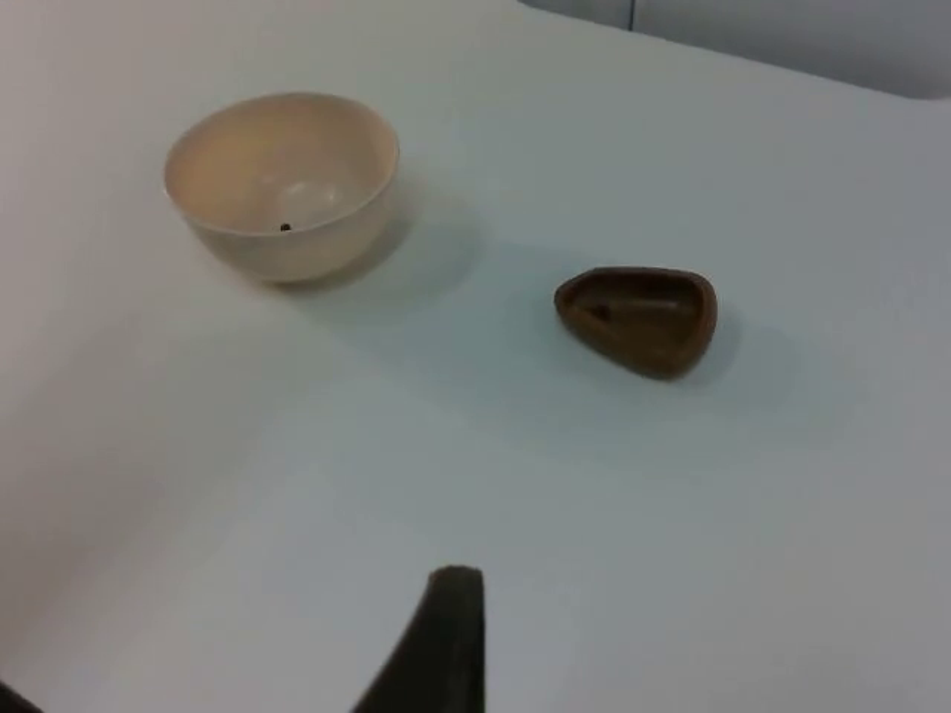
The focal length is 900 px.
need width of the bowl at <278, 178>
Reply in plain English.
Maybe 137 millimeters.
